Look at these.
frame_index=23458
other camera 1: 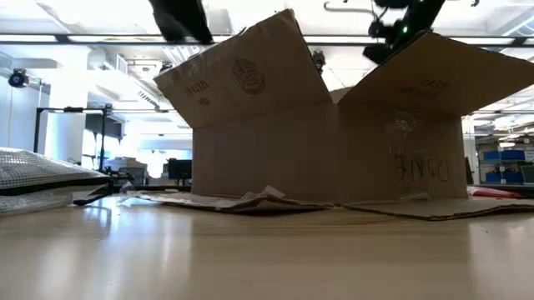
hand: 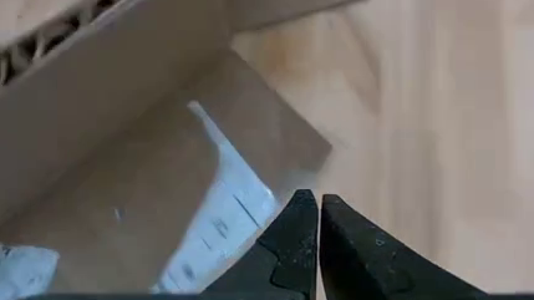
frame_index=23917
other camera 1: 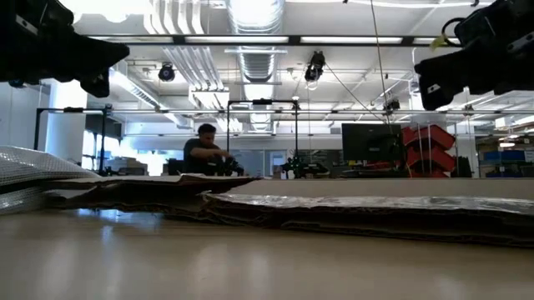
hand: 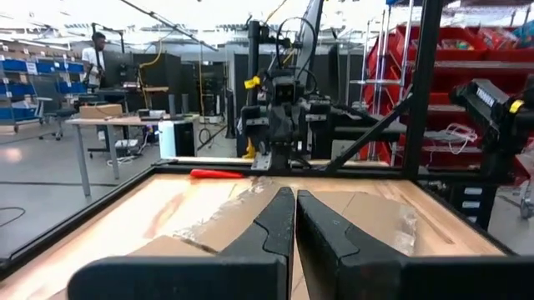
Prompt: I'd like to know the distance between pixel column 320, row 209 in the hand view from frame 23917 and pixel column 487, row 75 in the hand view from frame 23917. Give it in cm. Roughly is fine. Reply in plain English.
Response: Pixel column 320, row 209 in the hand view from frame 23917 and pixel column 487, row 75 in the hand view from frame 23917 are 271 centimeters apart.

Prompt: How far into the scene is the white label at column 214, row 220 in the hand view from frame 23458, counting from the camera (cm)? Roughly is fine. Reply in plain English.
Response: The distance between the camera and the white label at column 214, row 220 in the hand view from frame 23458 comes out to 27 centimeters.

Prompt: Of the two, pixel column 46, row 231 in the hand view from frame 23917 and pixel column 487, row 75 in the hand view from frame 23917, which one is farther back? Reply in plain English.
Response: Comparing how far pixel column 46, row 231 in the hand view from frame 23917 and pixel column 487, row 75 in the hand view from frame 23917 are from the camera, the farther is pixel column 487, row 75 in the hand view from frame 23917.

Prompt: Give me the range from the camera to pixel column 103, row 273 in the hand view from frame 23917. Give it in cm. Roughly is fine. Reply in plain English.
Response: In camera coordinates, pixel column 103, row 273 in the hand view from frame 23917 has a depth of 3 centimeters.

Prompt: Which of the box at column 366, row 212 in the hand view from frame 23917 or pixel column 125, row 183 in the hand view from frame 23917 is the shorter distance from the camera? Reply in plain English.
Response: Of the two, the box at column 366, row 212 in the hand view from frame 23917 and pixel column 125, row 183 in the hand view from frame 23917, the one nearest the camera is the box at column 366, row 212 in the hand view from frame 23917.

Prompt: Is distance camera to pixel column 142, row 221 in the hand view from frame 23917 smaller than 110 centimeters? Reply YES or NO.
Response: YES

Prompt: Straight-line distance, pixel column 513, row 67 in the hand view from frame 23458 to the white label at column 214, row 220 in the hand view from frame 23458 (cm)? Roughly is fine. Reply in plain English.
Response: Going straight from pixel column 513, row 67 in the hand view from frame 23458 to the white label at column 214, row 220 in the hand view from frame 23458 covers 25 centimeters.

